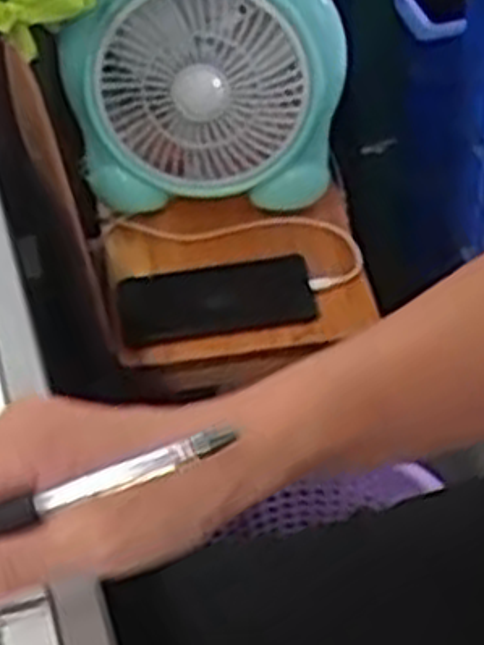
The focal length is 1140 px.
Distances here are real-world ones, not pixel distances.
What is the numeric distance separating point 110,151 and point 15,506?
76.7 cm

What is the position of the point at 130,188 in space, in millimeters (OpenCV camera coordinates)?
(-102, -121, 1058)

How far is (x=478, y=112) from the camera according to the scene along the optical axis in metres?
1.133

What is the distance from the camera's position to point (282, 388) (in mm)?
427

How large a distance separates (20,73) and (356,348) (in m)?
0.416

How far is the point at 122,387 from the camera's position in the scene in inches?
37.22

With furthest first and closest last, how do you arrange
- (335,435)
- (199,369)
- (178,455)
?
1. (199,369)
2. (335,435)
3. (178,455)

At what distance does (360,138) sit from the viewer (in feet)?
3.515

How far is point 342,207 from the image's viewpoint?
1071 mm

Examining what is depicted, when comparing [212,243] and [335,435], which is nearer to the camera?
[335,435]

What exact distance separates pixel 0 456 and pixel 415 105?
32.74 inches

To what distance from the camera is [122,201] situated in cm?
106.8

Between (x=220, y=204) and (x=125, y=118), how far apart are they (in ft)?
0.391

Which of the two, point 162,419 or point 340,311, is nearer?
point 162,419

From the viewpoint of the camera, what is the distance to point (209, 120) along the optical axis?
100.0cm

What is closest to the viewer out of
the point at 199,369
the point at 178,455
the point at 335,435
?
the point at 178,455

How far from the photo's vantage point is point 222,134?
3.333ft

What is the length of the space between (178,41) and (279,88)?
0.095 m

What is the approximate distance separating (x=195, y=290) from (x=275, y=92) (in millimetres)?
183

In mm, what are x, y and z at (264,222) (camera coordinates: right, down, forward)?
(20, -90, 1054)

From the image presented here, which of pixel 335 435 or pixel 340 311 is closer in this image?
pixel 335 435

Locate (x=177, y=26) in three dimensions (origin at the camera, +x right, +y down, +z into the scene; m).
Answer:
(-0.054, -0.244, 0.977)

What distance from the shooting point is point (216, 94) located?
99.4cm
